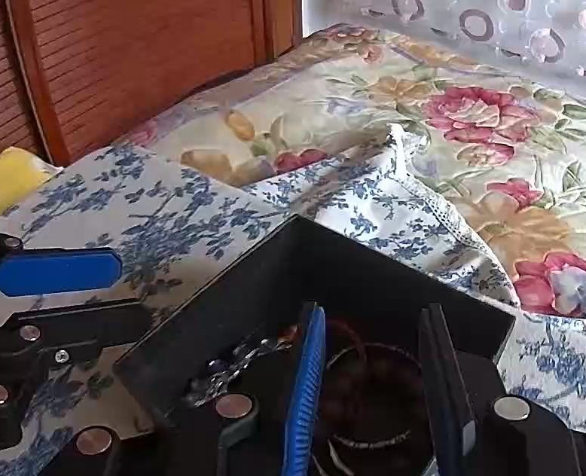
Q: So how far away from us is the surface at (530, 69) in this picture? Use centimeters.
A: 169.4
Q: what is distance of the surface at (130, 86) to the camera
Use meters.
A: 0.990
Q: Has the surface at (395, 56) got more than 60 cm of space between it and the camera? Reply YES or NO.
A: YES.
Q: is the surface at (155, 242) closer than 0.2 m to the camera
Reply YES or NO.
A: NO.
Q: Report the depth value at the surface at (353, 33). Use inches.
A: 50.6
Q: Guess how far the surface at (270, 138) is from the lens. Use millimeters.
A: 917
